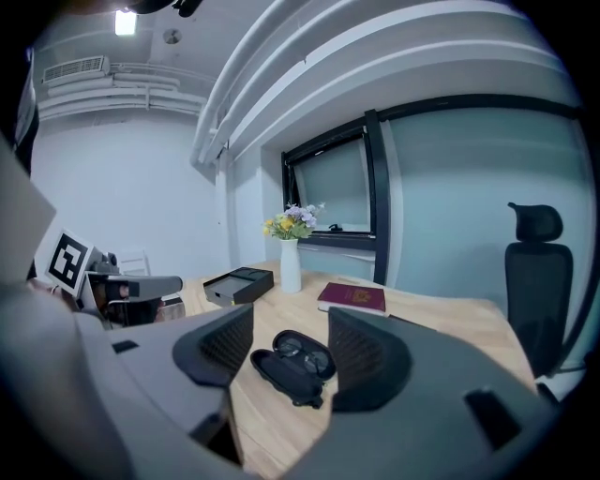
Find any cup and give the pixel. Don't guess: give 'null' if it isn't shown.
null

